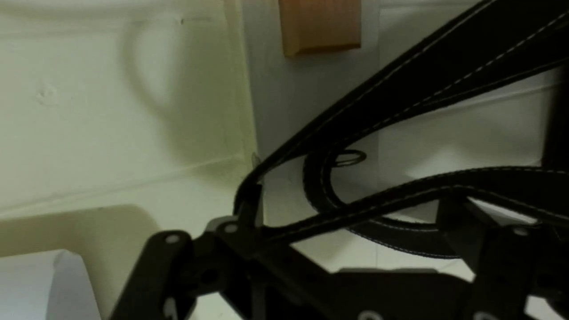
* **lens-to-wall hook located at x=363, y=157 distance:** 9.0 inches
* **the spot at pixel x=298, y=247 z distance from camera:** 8.9 inches
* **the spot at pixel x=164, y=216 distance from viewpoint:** 7.9 inches
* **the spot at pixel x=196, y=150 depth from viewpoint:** 7.8 inches
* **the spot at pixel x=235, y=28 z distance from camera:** 6.9 inches
